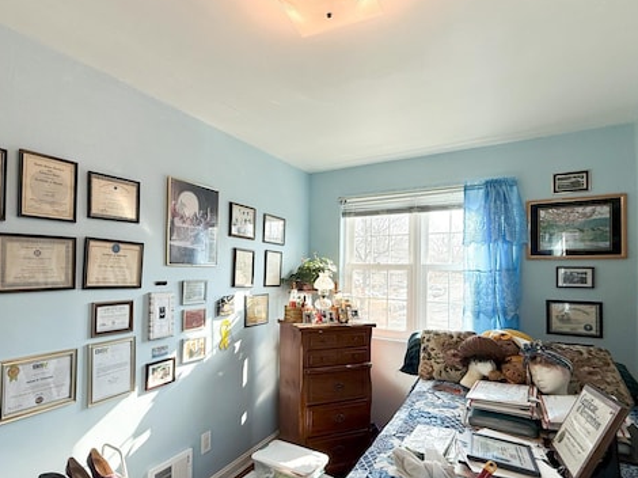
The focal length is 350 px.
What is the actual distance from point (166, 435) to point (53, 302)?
104cm

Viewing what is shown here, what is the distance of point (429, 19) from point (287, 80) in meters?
0.70

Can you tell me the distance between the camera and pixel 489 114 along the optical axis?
2.38 metres

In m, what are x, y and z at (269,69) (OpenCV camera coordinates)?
(-0.26, -0.82, 1.74)

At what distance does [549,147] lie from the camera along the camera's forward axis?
2755 millimetres

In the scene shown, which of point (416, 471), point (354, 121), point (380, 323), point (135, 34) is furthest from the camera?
point (380, 323)

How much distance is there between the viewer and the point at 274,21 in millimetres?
1410

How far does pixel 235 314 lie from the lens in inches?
98.4

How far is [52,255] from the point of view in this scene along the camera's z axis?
55.0 inches

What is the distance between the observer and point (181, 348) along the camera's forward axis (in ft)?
6.60

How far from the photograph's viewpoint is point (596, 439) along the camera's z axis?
1.16m

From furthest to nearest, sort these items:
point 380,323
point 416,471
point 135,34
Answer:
point 380,323 > point 135,34 > point 416,471

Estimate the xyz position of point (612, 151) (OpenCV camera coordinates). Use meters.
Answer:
(1.92, -0.56, 2.60)

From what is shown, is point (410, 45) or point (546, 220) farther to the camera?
point (546, 220)

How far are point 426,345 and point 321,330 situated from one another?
0.75 metres

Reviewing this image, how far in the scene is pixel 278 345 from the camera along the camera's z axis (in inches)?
116

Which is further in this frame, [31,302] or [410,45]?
[410,45]

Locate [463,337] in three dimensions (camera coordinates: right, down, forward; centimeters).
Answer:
(97, 69, 249)

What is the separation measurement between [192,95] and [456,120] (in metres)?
1.67

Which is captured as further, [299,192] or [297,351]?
[299,192]

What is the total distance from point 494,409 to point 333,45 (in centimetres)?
179

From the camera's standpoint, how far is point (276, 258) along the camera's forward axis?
9.86ft

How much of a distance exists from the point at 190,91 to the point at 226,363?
1770 mm
